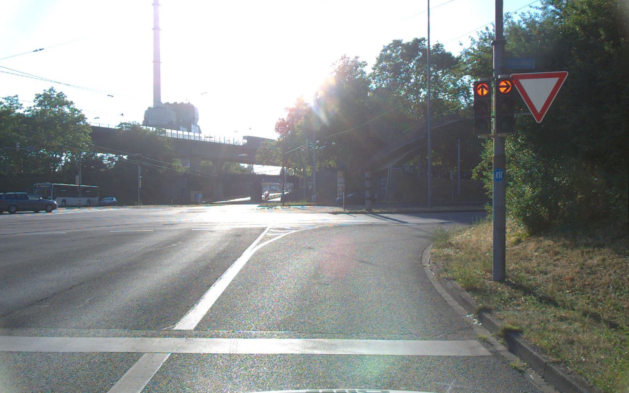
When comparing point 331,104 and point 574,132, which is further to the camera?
point 331,104

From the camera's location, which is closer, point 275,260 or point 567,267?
point 567,267

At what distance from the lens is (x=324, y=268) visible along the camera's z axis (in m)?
10.6

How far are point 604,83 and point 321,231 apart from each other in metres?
12.4

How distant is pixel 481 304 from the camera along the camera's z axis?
22.0ft

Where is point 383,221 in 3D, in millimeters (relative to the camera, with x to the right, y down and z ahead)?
(3051, 1291, 25373)

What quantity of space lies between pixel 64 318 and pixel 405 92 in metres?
71.4

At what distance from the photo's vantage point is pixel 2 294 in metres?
7.73

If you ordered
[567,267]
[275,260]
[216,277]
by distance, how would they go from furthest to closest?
[275,260] → [216,277] → [567,267]

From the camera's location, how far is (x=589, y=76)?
973 centimetres

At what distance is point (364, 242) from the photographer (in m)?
15.8

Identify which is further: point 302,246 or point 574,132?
point 302,246

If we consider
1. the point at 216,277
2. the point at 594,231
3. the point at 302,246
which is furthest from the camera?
the point at 302,246

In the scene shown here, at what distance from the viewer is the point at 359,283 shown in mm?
8907

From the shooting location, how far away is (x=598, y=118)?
9554mm

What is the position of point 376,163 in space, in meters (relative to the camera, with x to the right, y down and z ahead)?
(8.27, -4.15, 76.79)

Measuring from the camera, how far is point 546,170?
11.5 metres

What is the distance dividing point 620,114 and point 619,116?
0.07 m

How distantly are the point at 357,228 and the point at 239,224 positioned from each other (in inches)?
209

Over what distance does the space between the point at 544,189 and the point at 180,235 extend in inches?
456

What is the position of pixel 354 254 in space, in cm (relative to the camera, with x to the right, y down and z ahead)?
(84, 142, 1286)

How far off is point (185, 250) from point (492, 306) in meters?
8.93

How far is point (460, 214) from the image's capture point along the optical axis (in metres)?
31.4
